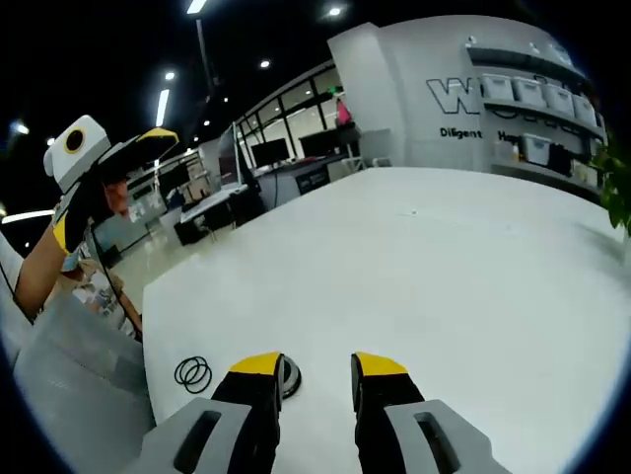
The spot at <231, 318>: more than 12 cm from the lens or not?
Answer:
yes
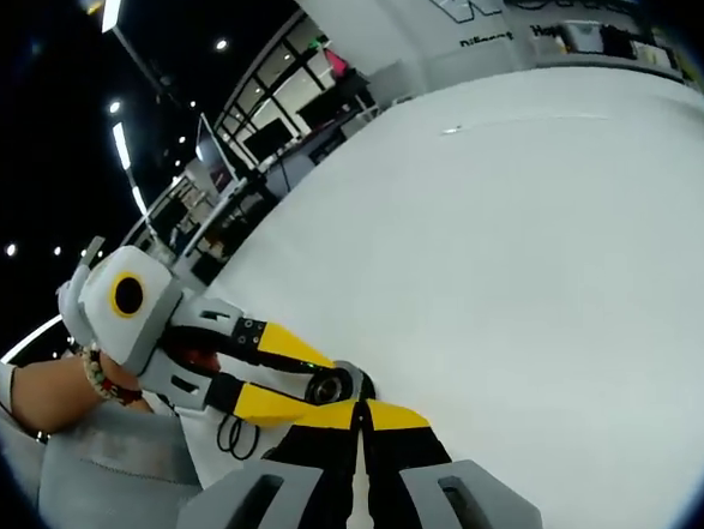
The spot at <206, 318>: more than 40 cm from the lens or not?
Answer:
no
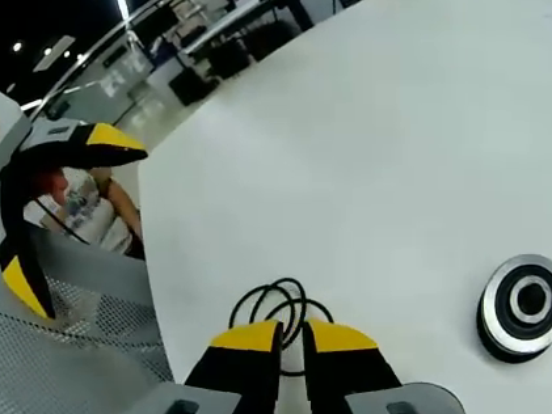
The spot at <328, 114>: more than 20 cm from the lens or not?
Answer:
yes
